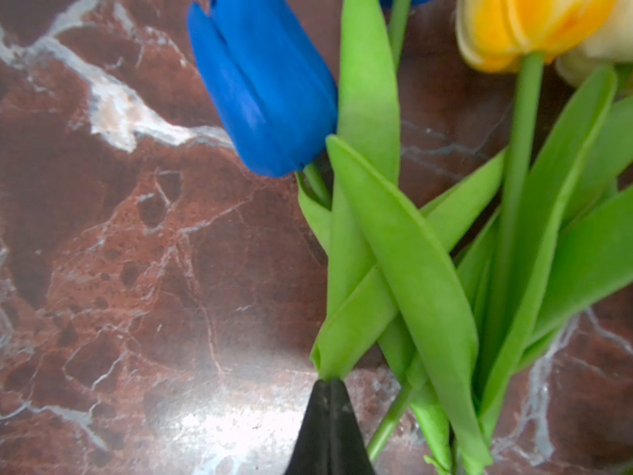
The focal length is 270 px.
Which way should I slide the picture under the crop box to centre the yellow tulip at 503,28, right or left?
left
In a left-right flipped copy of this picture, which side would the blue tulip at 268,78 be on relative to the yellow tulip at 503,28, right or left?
right
